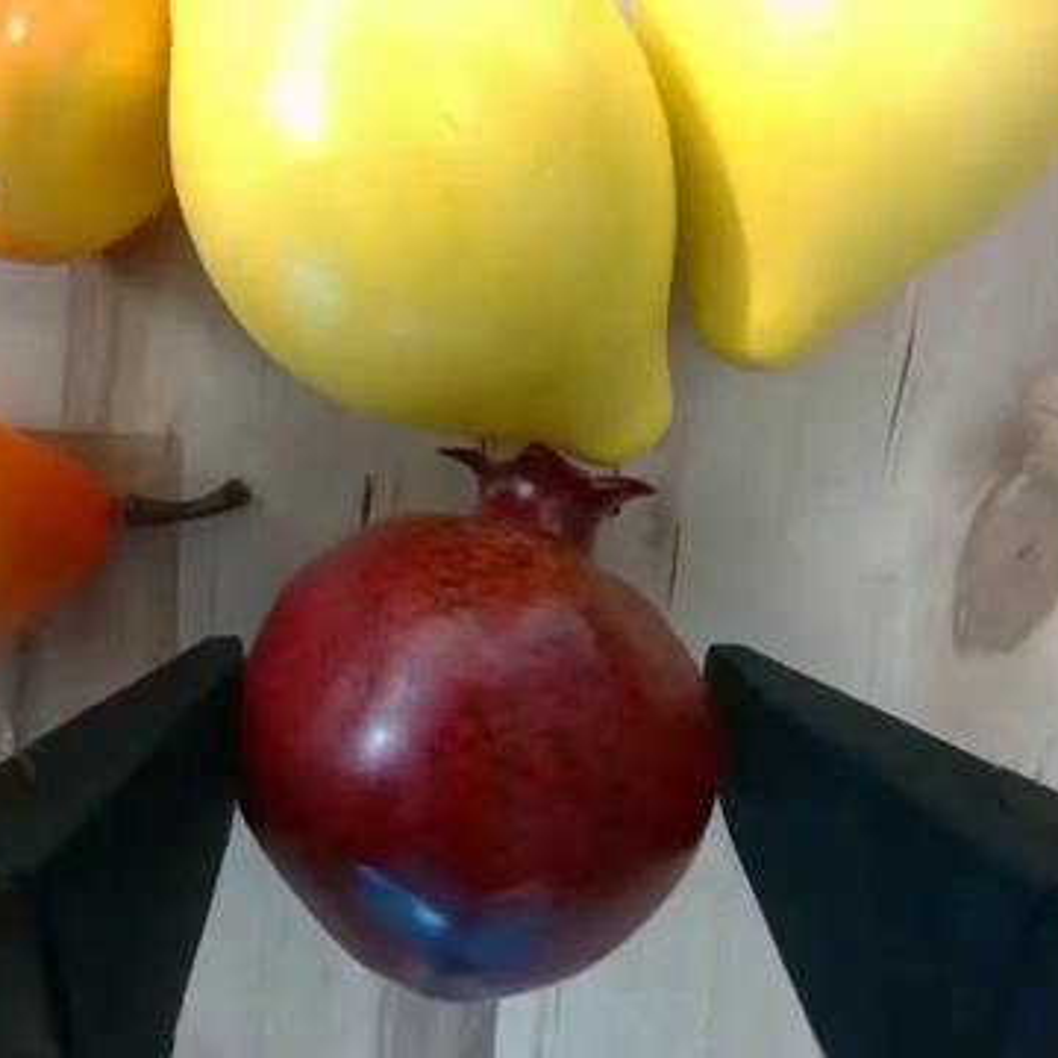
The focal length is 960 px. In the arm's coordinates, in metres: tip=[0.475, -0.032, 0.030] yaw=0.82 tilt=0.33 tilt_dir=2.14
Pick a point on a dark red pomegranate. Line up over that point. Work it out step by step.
Dark red pomegranate: pixel (483, 747)
Where the gripper would land: (481, 703)
Offset right in the picture ≈ -0.005 m
Offset up in the picture ≈ 0.002 m
Picture right, in the arm's axes = (cos(yaw), sin(yaw)) = (cos(0.82), sin(0.82)) = (0.682, 0.731)
Picture up, in the arm's axes = (-sin(yaw), cos(yaw)) = (-0.731, 0.682)
Move = offset right * picture right + offset up * picture up = -0.005 * (0.682, 0.731) + 0.002 * (-0.731, 0.682) = (-0.005, -0.002) m
Goal = tip + move = (0.475, -0.032) + (-0.005, -0.002) = (0.470, -0.034) m
Length of the move = sqrt((-0.005)^2 + (-0.002)^2) = 0.005 m
Lined up to begin with (within 0.02 m)? 0.005 < 0.02, so yes
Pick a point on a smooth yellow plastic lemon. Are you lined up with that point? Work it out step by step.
Smooth yellow plastic lemon: pixel (424, 166)
Where the gripper would land: (481, 703)
Offset right in the picture ≈ -0.010 m
Offset up in the picture ≈ 0.048 m
Picture right, in the arm's axes = (cos(yaw), sin(yaw)) = (cos(0.82), sin(0.82)) = (0.682, 0.731)
Picture up, in the arm's axes = (-sin(yaw), cos(yaw)) = (-0.731, 0.682)
Move = offset right * picture right + offset up * picture up = -0.010 * (0.682, 0.731) + 0.048 * (-0.731, 0.682) = (-0.042, 0.025) m
Goal = tip + move = (0.475, -0.032) + (-0.042, 0.025) = (0.433, -0.007) m
Length of the move = sqrt((-0.042)^2 + 0.025^2) = 0.049 m
Lined up (within 0.02 m)? 0.049 >= 0.02, so no
